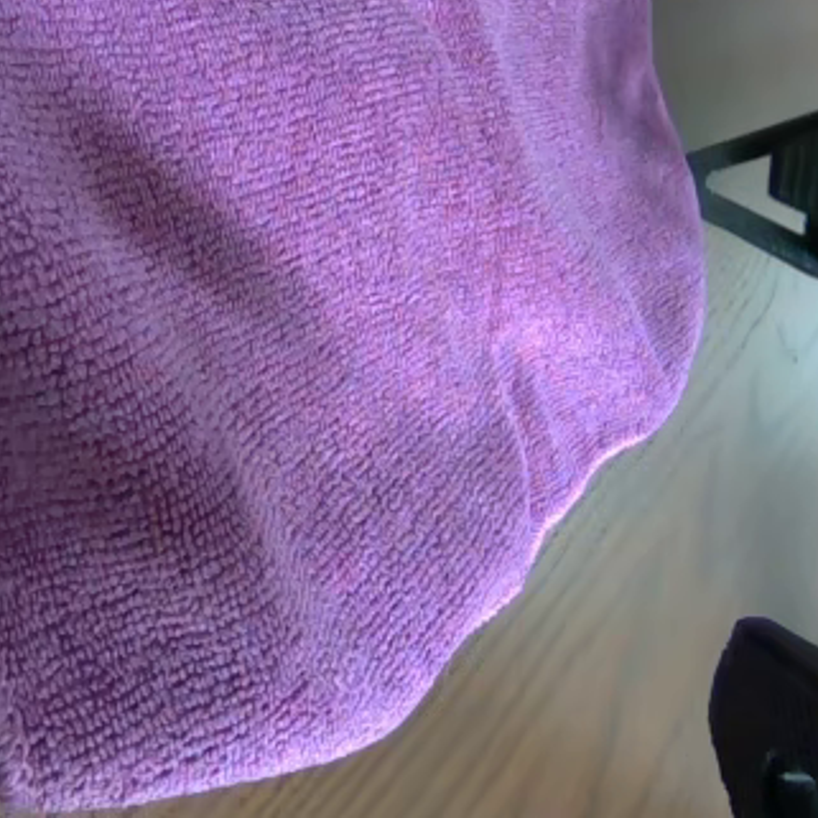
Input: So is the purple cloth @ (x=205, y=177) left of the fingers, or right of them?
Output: Left.
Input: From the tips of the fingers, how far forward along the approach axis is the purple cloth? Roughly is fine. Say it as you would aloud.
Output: Six centimetres.
